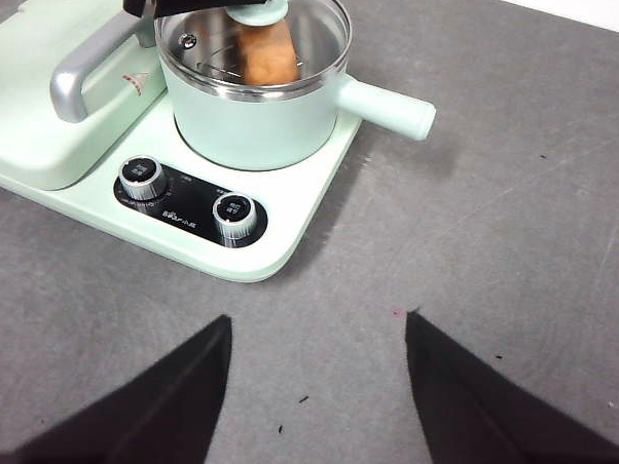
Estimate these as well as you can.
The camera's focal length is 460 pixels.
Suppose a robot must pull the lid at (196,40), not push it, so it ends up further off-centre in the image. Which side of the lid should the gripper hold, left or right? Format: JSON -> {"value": "left"}
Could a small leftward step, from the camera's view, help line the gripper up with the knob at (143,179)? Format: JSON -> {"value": "yes"}
